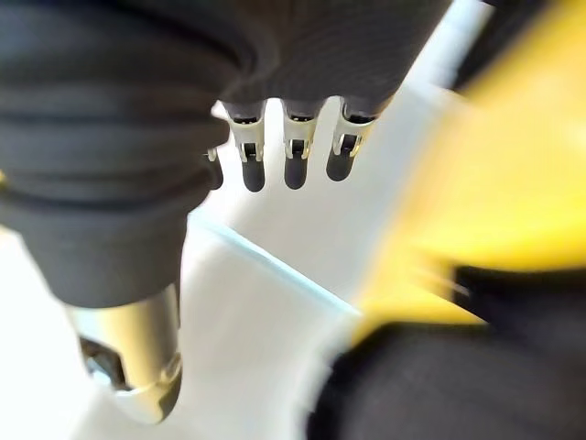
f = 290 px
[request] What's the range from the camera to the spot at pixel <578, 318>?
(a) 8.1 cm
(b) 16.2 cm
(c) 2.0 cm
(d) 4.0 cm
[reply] b
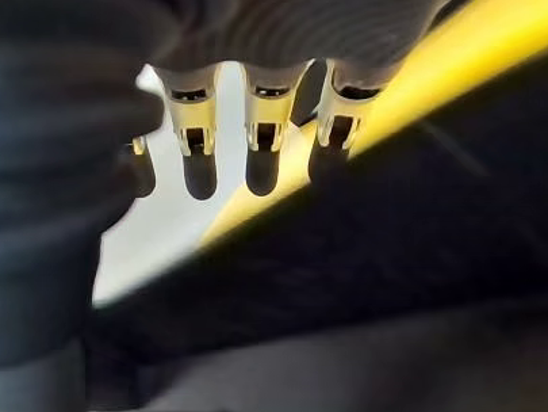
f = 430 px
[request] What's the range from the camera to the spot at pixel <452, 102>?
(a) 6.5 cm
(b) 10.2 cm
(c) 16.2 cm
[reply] c
